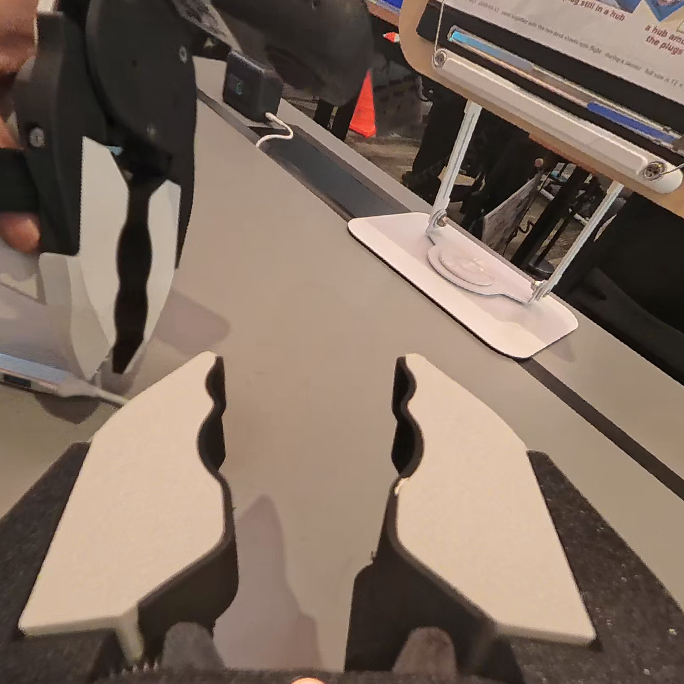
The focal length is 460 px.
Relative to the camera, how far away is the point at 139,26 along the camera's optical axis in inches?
7.00

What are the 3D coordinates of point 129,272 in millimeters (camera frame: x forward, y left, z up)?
(210, 98, 30)

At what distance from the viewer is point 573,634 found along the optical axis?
0.06m

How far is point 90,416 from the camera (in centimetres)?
21.8

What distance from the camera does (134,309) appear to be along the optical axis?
0.21m

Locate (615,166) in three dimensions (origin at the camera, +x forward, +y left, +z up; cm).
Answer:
(35.3, -18.8, 11.8)

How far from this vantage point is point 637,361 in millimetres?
487

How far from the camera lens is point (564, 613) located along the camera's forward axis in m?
0.06

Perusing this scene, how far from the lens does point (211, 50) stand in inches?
104.10

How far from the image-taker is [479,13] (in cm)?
40.1

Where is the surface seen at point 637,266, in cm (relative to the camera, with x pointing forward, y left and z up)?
(108.4, -64.0, 15.3)

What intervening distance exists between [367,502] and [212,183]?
35.9 centimetres

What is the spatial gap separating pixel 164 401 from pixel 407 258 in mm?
403

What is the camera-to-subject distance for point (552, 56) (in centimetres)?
37.4

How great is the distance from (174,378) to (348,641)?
142mm
